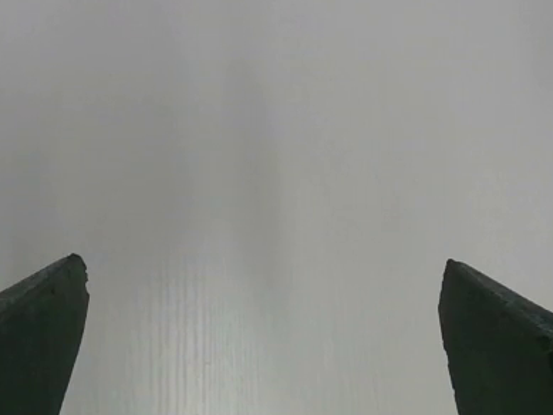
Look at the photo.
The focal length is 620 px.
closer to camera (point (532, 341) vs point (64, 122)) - point (532, 341)
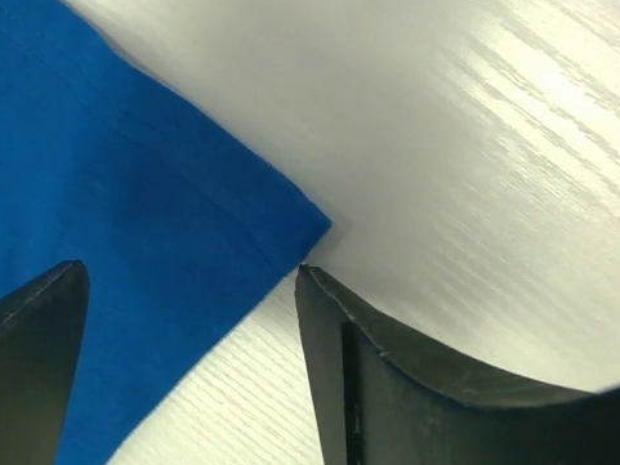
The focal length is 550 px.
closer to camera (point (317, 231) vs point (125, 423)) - point (317, 231)
